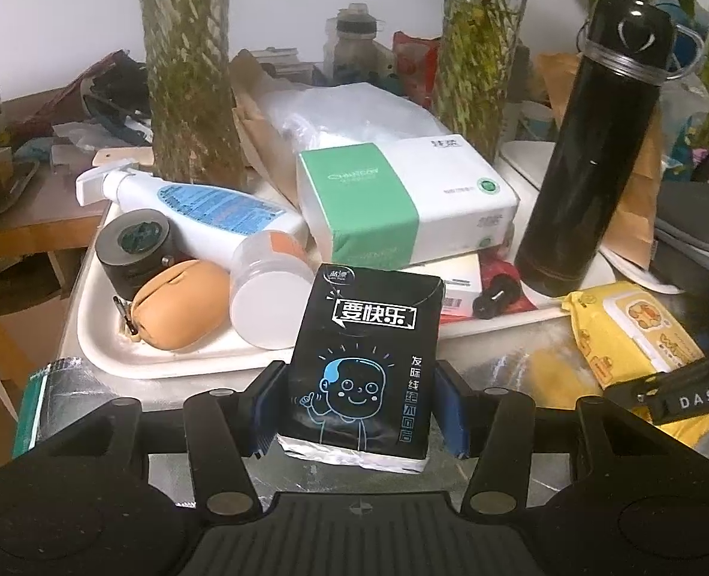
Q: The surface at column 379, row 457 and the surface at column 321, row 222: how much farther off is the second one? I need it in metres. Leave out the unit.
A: 0.142
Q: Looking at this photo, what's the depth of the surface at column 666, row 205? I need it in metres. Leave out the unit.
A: 0.339
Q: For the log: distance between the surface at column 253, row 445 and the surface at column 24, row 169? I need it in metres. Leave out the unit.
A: 0.726
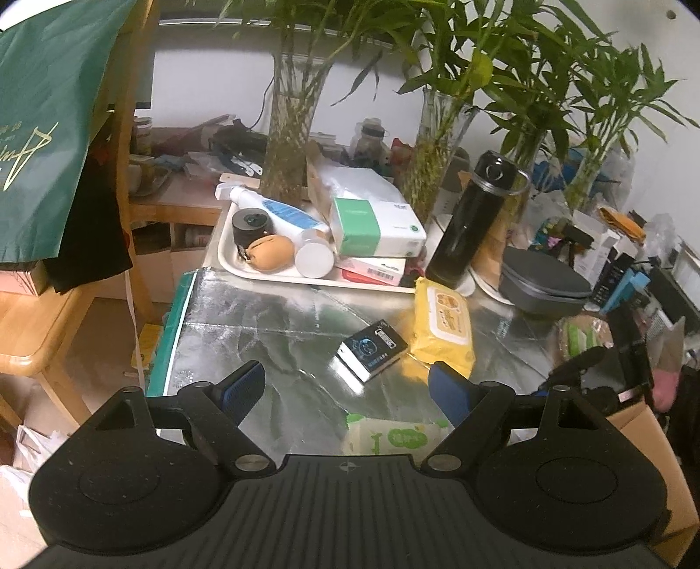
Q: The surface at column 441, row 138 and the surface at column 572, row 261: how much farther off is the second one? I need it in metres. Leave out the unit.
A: 0.142
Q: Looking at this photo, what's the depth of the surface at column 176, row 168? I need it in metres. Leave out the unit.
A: 0.782
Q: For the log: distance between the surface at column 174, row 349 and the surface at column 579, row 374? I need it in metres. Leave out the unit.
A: 0.477
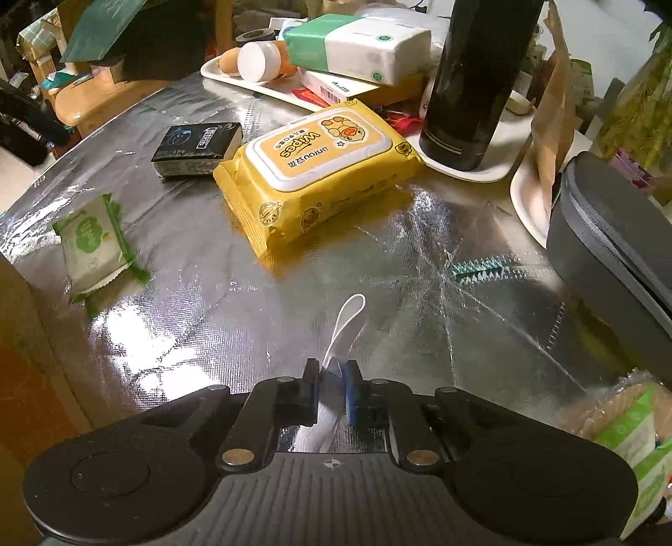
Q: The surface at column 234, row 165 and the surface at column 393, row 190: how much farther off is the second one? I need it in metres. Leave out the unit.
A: 0.035
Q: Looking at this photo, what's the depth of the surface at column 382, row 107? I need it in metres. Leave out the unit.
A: 0.270
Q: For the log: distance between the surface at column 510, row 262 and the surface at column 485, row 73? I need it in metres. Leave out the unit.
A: 0.147
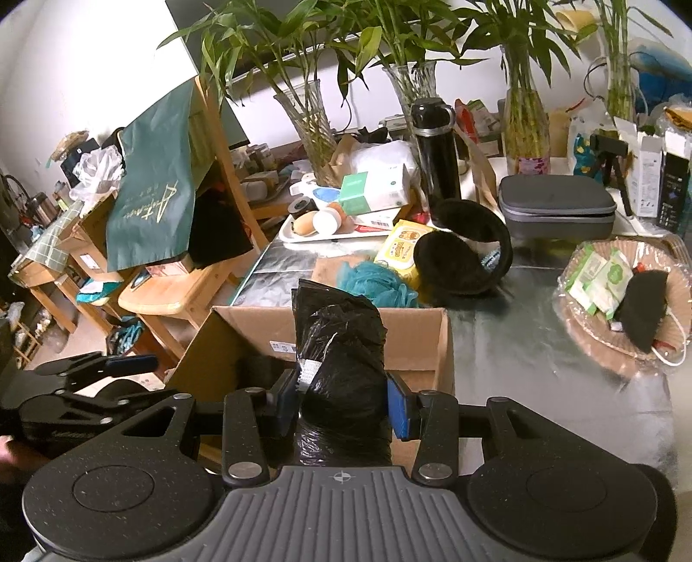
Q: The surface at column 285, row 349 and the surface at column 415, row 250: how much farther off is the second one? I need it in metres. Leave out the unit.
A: 0.125
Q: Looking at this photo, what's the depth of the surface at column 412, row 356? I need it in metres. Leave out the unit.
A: 0.296
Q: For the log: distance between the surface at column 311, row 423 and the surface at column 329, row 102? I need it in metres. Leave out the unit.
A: 1.273
